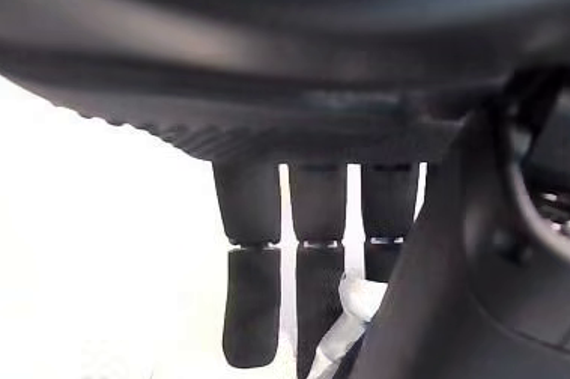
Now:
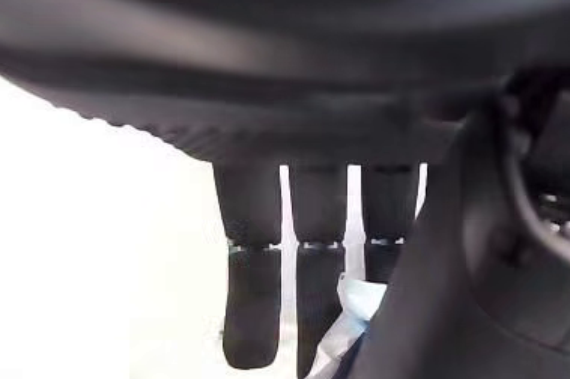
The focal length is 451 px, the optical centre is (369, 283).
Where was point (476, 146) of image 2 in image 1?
on the gripper
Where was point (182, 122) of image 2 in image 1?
on the gripper
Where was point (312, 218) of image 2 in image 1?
on the gripper
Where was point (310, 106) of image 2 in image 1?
on the gripper
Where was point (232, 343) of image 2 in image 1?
on the gripper
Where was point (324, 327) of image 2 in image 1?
on the gripper
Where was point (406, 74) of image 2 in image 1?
on the gripper
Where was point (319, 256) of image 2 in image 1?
on the gripper
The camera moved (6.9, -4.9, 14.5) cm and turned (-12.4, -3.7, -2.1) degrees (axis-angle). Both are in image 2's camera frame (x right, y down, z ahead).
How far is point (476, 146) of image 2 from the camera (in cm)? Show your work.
In image 1: it moves with the camera, so can't triangulate
Estimated depth ≈ 6.9 cm
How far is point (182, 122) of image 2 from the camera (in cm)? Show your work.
In image 1: it moves with the camera, so can't triangulate
Estimated depth ≈ 4.9 cm
